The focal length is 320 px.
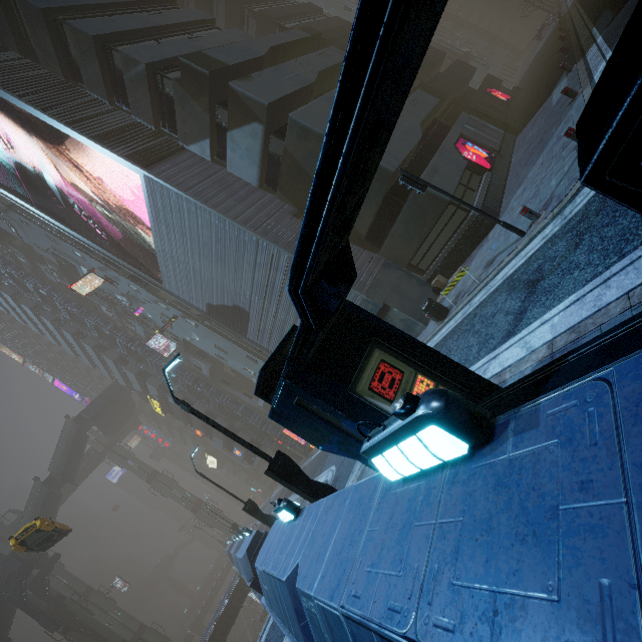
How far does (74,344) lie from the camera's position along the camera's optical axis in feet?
129

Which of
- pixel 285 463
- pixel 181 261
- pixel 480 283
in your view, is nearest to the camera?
pixel 285 463

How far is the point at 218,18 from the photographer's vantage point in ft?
89.3

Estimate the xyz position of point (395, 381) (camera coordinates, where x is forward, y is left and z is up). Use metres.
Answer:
(4.65, -1.08, -0.88)

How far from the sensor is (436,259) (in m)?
14.9

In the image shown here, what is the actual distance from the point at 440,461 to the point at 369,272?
1339cm

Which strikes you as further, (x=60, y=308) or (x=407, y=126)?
(x=60, y=308)

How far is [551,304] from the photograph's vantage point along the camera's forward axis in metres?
6.00

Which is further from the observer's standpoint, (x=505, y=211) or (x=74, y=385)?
(x=74, y=385)

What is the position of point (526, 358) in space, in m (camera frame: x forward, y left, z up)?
(5.77, -3.69, -0.68)

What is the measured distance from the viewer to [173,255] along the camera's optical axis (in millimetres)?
18828

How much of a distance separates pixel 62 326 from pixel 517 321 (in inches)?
1802

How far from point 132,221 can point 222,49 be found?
76.5 feet

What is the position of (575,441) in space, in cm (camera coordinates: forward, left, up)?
(136, -108, -51)

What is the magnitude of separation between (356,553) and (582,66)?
64.8 ft

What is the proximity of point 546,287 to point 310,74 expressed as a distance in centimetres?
1619

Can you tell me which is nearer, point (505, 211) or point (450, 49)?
point (505, 211)

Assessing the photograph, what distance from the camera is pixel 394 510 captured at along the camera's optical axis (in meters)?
2.61

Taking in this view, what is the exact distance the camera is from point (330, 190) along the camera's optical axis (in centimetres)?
242

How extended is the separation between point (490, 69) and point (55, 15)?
52.5 metres

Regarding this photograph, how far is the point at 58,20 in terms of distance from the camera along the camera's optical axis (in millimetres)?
15633

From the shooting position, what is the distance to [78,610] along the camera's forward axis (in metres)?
35.8

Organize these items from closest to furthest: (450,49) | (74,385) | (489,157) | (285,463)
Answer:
(285,463), (489,157), (450,49), (74,385)
